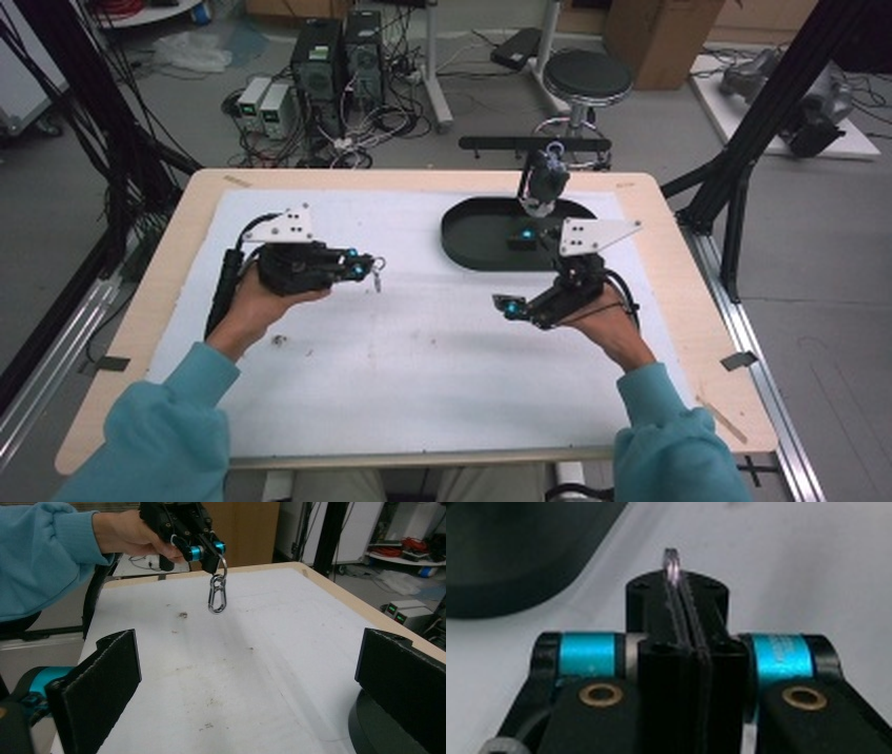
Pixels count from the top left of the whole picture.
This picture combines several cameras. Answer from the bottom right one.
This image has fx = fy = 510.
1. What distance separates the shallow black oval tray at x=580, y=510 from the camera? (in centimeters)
Depth: 41 centimeters.
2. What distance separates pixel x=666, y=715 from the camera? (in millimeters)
Close to 83 millimeters.
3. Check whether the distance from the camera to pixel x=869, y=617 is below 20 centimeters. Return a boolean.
False
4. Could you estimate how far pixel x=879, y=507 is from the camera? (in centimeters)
Looks like 44 centimeters.
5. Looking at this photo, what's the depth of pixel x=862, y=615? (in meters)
Around 0.35 meters.
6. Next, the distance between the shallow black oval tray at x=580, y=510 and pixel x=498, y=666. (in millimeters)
Approximately 169 millimeters.
